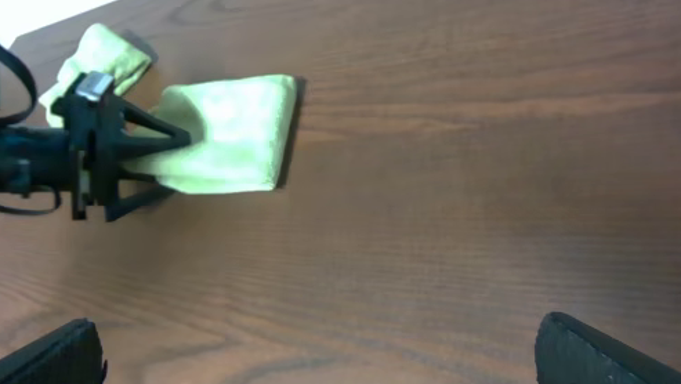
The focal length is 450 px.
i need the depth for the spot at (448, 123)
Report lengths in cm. 35.6
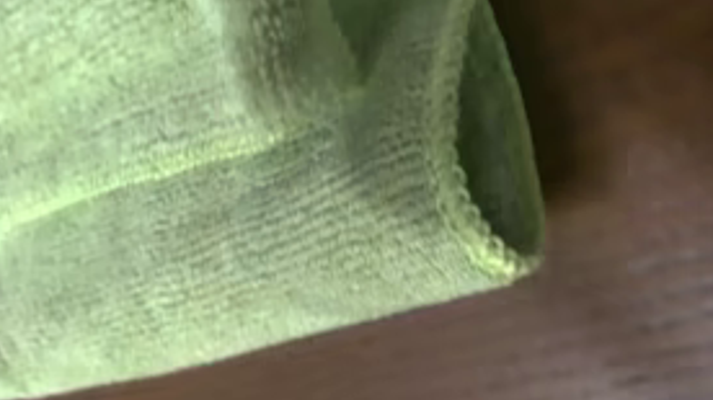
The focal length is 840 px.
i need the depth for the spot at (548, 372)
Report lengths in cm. 13.7
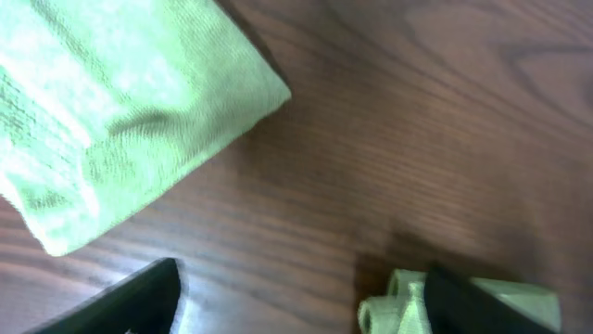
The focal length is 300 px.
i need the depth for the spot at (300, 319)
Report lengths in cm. 21.4
